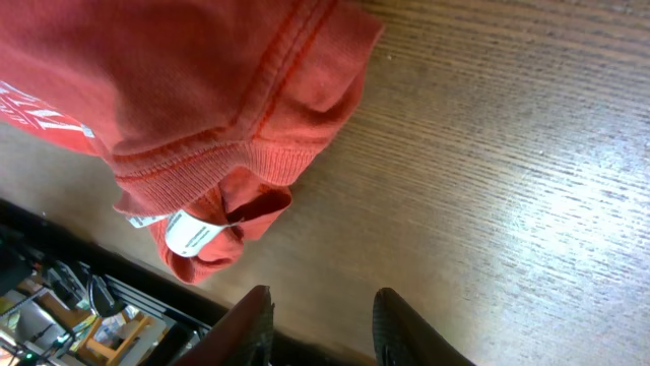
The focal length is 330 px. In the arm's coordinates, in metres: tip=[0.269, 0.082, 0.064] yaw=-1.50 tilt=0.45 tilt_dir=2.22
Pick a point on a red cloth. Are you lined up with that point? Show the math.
Red cloth: pixel (210, 85)
Spot straight below the gripper: (385, 163)
Offset right in the image ≈ -0.053 m
Offset up in the image ≈ 0.045 m
Image right, in the arm's axes = (cos(yaw), sin(yaw)) = (cos(-1.50), sin(-1.50)) = (0.071, -0.997)
Image up, in the arm's axes = (-sin(yaw), cos(yaw)) = (0.997, 0.071)
Move = offset right · image right + offset up · image up = -0.053 · (0.071, -0.997) + 0.045 · (0.997, 0.071) = (0.041, 0.056) m
New position = tip + move = (0.269, 0.082) + (0.041, 0.056) = (0.310, 0.138) m
Distance to move = √(0.041² + 0.056²) = 0.069 m
Lined up (within 0.02 m)? 0.069 ≥ 0.02, so no
